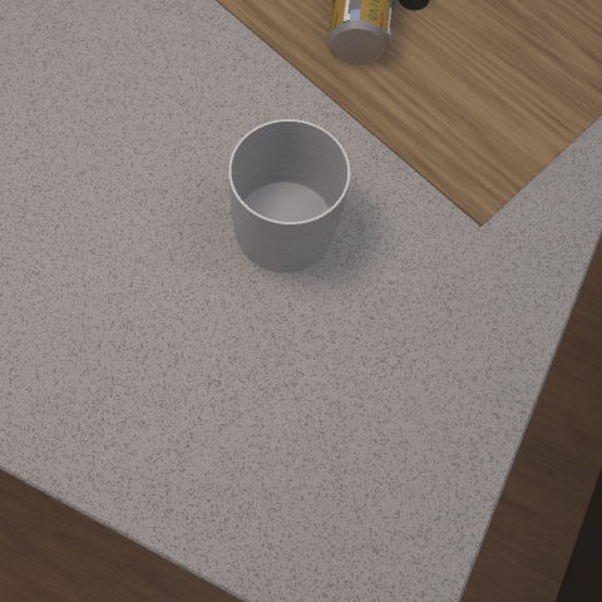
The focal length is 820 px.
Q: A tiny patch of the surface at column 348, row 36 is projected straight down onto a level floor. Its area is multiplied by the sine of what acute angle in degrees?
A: 1°
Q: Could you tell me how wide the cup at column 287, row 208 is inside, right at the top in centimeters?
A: 8.2 centimeters
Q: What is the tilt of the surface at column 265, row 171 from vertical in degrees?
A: 3°
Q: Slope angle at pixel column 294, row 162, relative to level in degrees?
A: 88°
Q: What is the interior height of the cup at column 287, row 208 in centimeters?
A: 8.1 centimeters
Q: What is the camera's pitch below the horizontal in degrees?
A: 67°
